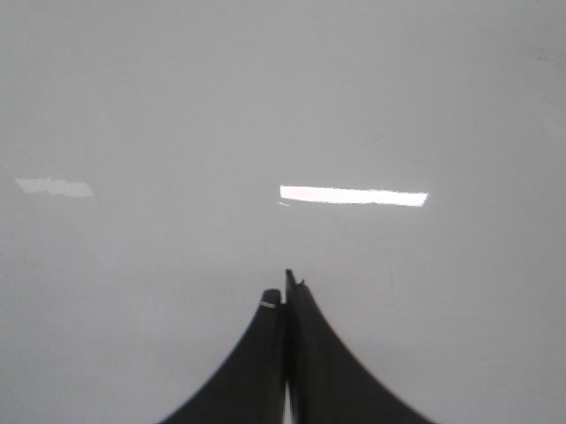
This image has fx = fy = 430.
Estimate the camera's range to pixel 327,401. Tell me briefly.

Roughly 6.5 centimeters.

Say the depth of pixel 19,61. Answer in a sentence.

I'd estimate 38.6 centimeters.

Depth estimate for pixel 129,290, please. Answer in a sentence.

It's roughly 36.1 centimeters from the lens.

